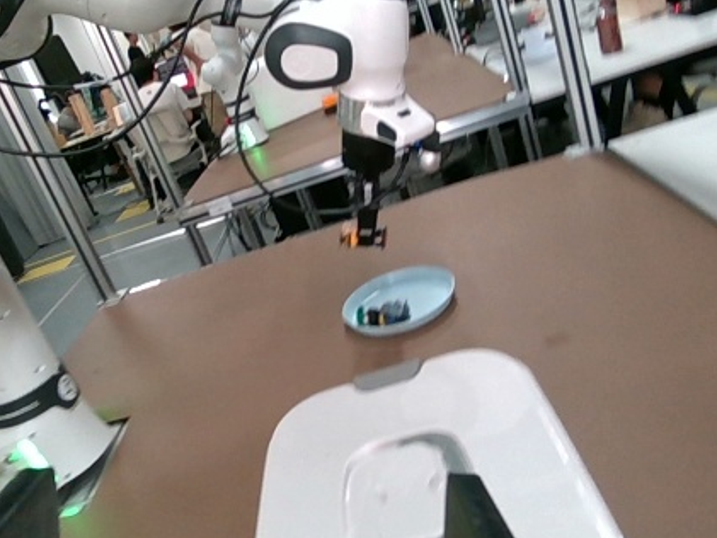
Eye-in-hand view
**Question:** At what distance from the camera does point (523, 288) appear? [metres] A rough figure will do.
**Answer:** 1.02m.

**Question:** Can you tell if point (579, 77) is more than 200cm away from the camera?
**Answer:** No.

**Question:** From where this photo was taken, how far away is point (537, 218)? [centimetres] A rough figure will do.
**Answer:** 123cm.

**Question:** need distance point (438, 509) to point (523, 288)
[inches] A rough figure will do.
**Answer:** 24in.

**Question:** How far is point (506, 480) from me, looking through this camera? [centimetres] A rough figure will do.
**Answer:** 47cm.

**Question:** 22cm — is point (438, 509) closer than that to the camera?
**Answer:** No.

